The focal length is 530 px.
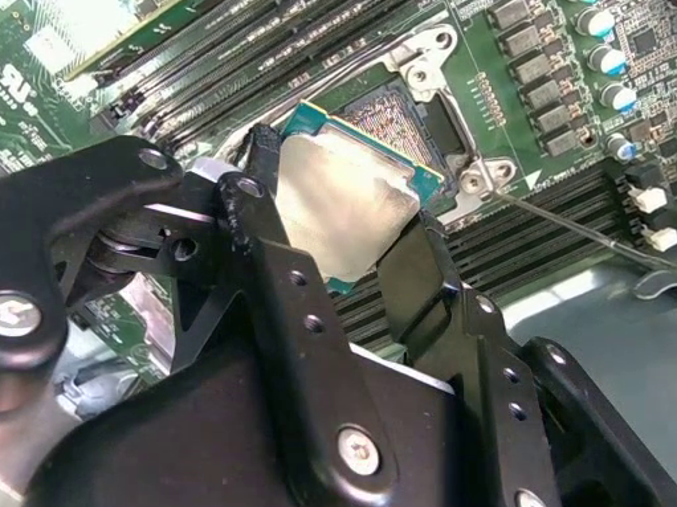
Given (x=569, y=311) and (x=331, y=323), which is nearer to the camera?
(x=331, y=323)

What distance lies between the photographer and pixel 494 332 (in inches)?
4.54

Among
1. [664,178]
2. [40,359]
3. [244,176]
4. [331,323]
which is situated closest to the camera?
[40,359]

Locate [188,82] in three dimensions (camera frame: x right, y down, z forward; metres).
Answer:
(-0.051, -0.059, 0.175)

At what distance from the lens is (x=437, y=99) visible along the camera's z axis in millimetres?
186

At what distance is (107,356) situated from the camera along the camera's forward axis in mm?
265

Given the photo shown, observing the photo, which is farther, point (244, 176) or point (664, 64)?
point (664, 64)

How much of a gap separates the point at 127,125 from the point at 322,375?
0.141m

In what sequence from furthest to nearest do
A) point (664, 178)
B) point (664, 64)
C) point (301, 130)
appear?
point (664, 178), point (664, 64), point (301, 130)

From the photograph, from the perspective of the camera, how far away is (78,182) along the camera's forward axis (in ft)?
0.274

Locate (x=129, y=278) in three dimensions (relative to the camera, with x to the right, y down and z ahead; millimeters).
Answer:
(-40, 5, 98)

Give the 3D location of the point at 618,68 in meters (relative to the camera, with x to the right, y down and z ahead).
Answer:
(0.092, -0.061, 0.175)

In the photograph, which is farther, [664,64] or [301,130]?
[664,64]

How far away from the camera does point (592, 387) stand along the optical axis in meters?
0.113

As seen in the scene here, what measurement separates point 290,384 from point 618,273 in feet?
0.658

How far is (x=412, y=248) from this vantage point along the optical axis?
0.145m

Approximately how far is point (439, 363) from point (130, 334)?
17.4 centimetres

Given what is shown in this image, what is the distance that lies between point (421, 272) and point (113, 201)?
3.08 inches

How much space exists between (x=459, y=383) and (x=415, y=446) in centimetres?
2.2

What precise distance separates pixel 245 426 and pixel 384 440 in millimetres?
17

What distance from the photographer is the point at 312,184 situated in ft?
0.465

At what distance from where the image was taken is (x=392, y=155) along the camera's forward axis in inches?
5.50

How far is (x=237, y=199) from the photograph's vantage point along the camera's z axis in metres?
0.104
